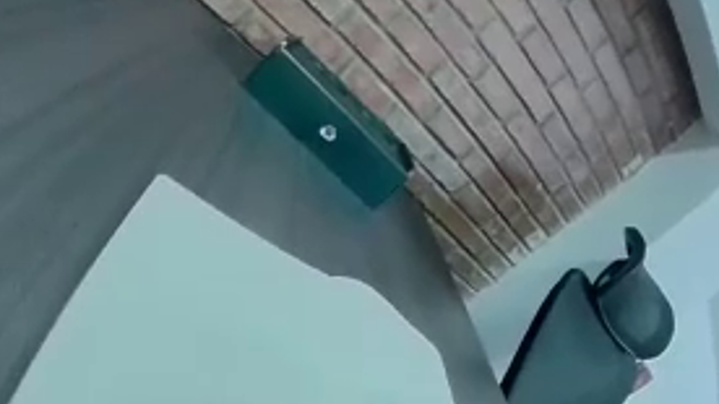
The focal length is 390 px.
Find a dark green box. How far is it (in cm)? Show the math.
Location: (290, 82)
Edges: (265, 57), (398, 190)
Apparent span = √((398 - 265)² + (190 - 57)²) = 188 px
Physical span ≈ 24.5 cm
Distance = focal length · physical span / apparent span = 390 · 24.5 / 188 = 50.8 cm
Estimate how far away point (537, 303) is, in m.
0.916
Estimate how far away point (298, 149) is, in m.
0.475
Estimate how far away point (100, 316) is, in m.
0.152
